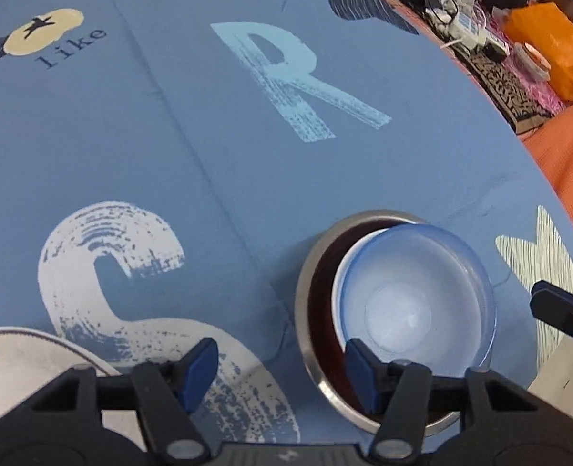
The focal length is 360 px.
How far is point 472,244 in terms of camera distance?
0.309 meters

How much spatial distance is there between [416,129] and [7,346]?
404 millimetres

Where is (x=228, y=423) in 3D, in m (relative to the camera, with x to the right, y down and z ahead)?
(-0.036, 0.114, 0.191)

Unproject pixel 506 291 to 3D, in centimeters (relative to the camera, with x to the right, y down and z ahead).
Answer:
(21.5, 5.4, 29.7)

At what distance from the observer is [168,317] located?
21.1 centimetres

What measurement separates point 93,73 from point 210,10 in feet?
0.585

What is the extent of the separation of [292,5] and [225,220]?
1.194ft

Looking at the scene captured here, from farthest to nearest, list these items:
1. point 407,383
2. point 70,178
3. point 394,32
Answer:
point 394,32 > point 70,178 > point 407,383

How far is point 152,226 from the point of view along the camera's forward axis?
234 millimetres

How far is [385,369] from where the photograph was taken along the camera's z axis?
105 mm

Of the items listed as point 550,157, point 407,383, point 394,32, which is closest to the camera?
point 407,383

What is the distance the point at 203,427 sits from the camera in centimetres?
18.6

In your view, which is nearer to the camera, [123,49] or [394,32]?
[123,49]

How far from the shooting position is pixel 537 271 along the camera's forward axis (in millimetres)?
326

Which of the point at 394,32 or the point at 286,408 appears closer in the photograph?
the point at 286,408

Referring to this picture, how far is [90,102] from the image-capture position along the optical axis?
0.268 meters

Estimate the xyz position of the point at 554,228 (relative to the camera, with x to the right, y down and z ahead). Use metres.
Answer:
(0.353, -0.012, 0.373)

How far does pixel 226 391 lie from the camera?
0.656 feet

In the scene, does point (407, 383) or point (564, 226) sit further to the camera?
point (564, 226)

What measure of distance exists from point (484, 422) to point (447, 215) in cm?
28.6

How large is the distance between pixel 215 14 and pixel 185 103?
6.92 inches

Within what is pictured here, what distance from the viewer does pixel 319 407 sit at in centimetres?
20.9

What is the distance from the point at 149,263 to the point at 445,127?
0.353 m
